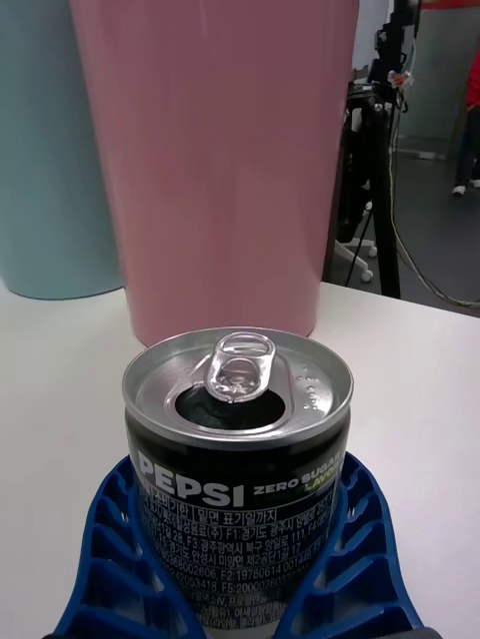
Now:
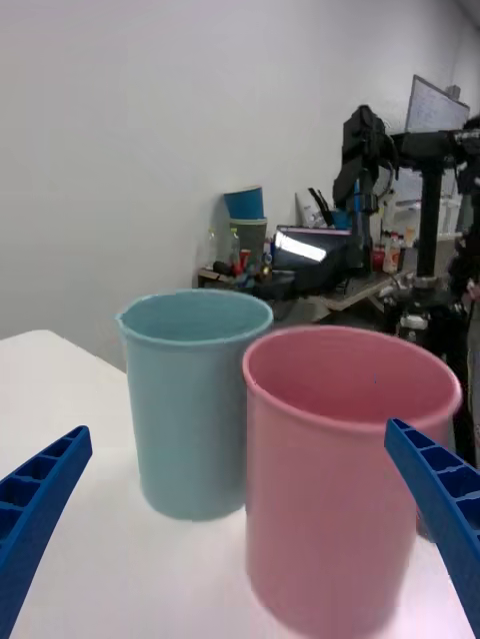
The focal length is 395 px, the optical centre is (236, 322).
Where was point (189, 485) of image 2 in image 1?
[50, 244]
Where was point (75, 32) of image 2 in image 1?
out of view
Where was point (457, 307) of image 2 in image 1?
[377, 105]
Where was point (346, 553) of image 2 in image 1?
[231, 208]
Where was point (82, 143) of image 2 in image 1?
out of view
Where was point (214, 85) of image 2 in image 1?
out of view
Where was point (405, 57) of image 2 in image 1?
out of view
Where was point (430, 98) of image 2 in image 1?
out of view
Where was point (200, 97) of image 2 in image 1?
out of view
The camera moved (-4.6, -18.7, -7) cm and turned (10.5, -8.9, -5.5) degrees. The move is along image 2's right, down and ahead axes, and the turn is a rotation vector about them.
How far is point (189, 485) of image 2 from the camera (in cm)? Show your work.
In image 1: (50, 244)
Lens distortion: small
Corrected for the turn = (50, 244) rotated by (-10.5, 8.9, 5.5) degrees = (128, 306)
Shift in y = 306 - 485 = -179 px
Pixels from centre = 306 - 322 = -16 px
Depth = (focal length · move down - pixels from centre · move ahead) / shift = (395 · (-18.7) - (-16) · (-7)) / (-179) = (-7386.5 - 112) / (-179) = -7498.5 / (-179) = 41.9 cm
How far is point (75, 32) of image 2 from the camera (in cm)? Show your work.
In image 1: out of view, so can't triangulate
Estimated depth ≈ 129.7 cm
